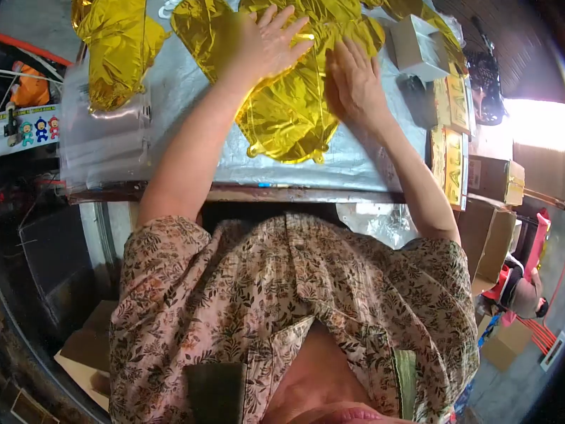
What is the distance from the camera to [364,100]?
272mm

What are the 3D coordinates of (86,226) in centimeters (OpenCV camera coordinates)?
(-100.0, 7.9, 78.0)

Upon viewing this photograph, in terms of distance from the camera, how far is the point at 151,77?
0.869 feet

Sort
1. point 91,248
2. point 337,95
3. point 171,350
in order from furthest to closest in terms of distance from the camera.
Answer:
point 91,248 > point 337,95 > point 171,350

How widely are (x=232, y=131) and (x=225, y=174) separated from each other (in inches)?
2.68

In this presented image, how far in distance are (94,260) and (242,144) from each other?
109.9 cm

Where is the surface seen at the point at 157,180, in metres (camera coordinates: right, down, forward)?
(-0.152, -0.038, 0.233)

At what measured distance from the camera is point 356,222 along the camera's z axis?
109.6 cm

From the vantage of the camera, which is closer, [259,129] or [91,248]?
[259,129]

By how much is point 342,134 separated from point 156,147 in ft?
1.013

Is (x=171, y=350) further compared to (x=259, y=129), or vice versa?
(x=259, y=129)

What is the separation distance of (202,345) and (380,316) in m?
0.188

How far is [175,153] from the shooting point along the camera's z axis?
236 mm

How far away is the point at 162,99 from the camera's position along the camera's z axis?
27.9 centimetres

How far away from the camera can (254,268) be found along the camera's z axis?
0.242 meters

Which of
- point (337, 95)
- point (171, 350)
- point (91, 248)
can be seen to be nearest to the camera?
point (171, 350)

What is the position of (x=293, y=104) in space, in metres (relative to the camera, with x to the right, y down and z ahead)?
(0.021, -0.172, 0.320)

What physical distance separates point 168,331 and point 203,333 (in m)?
0.032

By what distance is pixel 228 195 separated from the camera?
12.82 inches

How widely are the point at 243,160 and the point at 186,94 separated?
0.147 m

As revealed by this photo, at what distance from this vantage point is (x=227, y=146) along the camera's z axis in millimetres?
319

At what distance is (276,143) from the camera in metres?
0.330
